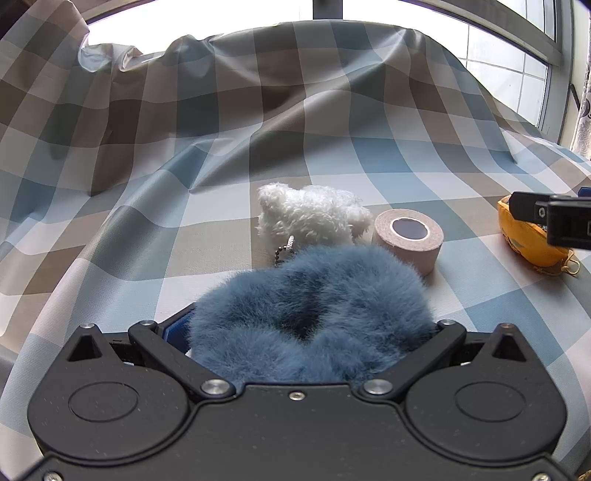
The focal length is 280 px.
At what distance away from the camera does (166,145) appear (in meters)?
0.328

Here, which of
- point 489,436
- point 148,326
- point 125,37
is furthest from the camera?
point 125,37

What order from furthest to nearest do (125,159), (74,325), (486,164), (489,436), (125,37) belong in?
(125,37), (486,164), (125,159), (74,325), (489,436)

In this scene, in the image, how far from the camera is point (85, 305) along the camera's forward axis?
0.437 feet

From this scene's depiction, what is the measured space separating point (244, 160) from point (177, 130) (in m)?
0.142

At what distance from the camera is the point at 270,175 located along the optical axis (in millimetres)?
279

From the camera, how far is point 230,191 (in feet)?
0.849

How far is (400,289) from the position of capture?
9.7cm

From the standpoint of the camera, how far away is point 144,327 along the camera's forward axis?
85 mm

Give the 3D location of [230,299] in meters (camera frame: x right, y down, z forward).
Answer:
(-0.027, 0.023, 0.105)

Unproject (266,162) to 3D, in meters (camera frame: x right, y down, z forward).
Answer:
(-0.033, -0.084, 0.285)

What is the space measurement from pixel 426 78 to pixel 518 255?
34.2 centimetres

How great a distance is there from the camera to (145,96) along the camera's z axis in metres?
0.299

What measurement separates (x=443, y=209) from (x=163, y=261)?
0.796 ft

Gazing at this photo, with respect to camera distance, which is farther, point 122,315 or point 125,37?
point 125,37

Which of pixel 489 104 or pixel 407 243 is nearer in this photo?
pixel 407 243

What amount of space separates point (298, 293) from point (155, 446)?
0.078 meters

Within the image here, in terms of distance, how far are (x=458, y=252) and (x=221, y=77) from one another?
0.359 m

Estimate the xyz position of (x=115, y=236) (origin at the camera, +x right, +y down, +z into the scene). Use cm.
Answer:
(-13.7, -0.4, 17.5)

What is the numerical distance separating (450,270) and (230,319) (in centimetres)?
15.0

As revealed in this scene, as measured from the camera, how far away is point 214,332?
0.099 metres

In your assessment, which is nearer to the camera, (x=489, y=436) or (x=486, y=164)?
(x=489, y=436)

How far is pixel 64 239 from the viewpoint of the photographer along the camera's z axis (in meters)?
0.211
